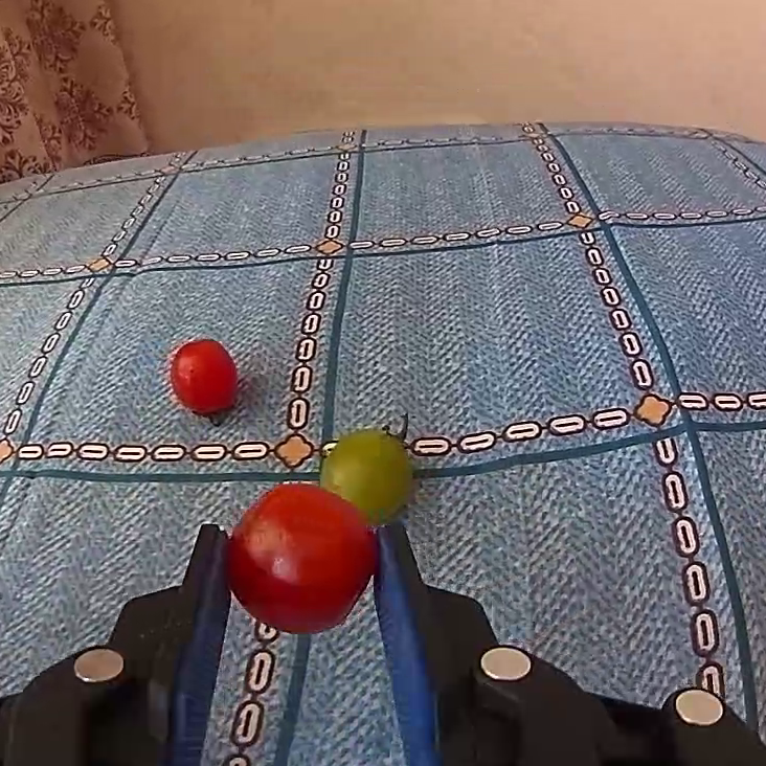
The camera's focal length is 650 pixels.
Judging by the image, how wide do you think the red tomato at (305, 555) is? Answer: 1.0 inches
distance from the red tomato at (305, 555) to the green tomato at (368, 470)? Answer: 3.2 inches
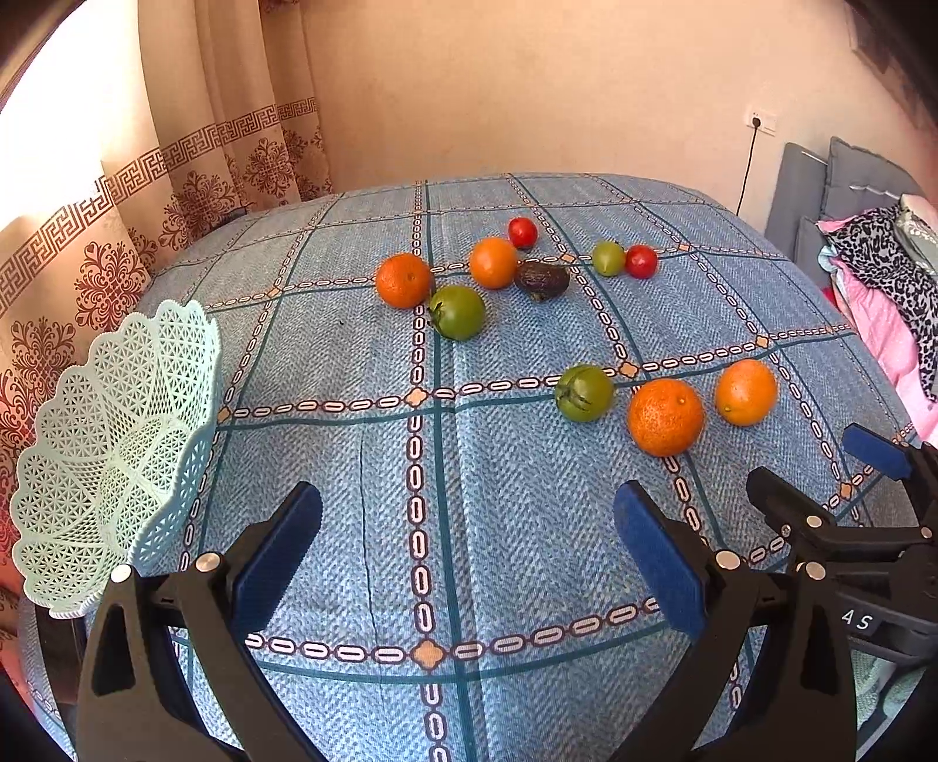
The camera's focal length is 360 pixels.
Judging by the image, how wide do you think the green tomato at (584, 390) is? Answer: 1.1 inches
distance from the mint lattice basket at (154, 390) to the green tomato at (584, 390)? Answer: 11.1 inches
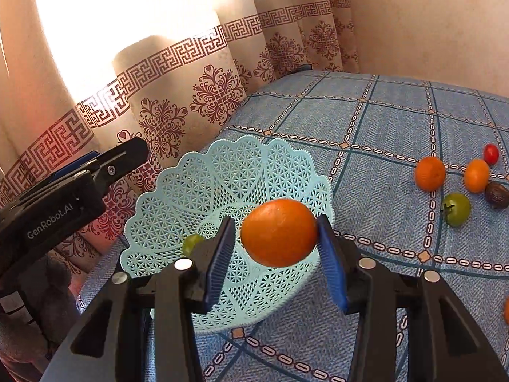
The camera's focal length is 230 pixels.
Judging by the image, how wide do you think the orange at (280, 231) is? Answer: 1.4 inches
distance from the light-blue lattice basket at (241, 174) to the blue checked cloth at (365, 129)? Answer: 7.2 inches
